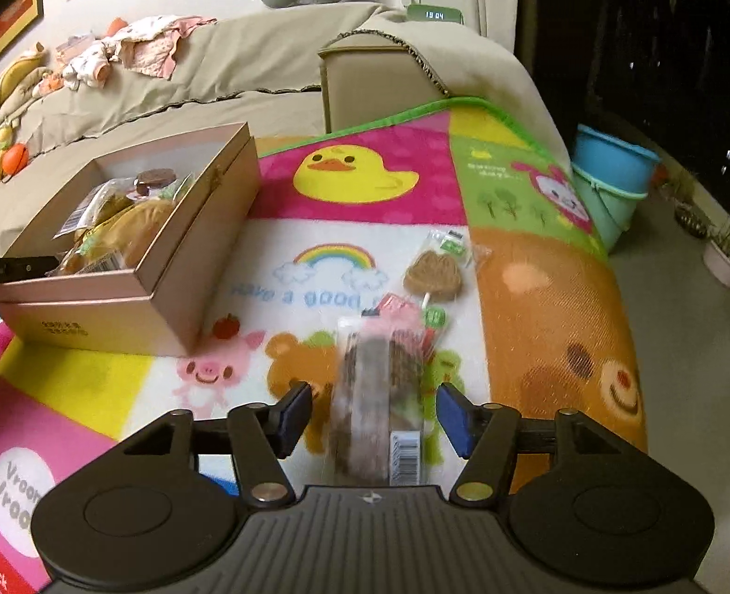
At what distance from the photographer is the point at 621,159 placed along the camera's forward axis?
2.480 ft

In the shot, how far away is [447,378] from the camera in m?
0.171

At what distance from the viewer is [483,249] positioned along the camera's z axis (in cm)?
23.8

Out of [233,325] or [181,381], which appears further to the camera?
[233,325]

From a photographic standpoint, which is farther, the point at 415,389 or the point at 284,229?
the point at 284,229

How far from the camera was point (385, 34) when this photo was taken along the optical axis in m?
0.338

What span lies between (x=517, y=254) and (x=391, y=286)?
3.87 inches

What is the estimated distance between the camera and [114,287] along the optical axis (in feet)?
0.475

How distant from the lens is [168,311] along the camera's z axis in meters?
0.163

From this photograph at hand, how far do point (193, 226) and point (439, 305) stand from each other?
15.5cm

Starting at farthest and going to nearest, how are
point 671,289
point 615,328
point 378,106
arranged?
point 671,289 > point 378,106 > point 615,328

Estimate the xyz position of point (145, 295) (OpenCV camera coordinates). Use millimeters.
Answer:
(-108, -2, 148)

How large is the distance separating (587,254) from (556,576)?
0.916 feet

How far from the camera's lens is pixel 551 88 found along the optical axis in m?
0.624

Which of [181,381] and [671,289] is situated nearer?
[181,381]

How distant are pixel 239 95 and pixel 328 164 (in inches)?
30.43

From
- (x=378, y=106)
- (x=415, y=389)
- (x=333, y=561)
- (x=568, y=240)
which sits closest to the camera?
(x=333, y=561)

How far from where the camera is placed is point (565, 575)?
0.031m

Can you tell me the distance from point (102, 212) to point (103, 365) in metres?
0.137

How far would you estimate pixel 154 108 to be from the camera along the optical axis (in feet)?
3.027

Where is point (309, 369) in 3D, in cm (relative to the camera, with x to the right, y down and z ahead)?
(-2.9, 3.8, 17.8)

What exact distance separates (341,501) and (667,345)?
121.9cm

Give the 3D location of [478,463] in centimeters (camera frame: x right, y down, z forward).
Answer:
(2.4, 3.5, 6.5)
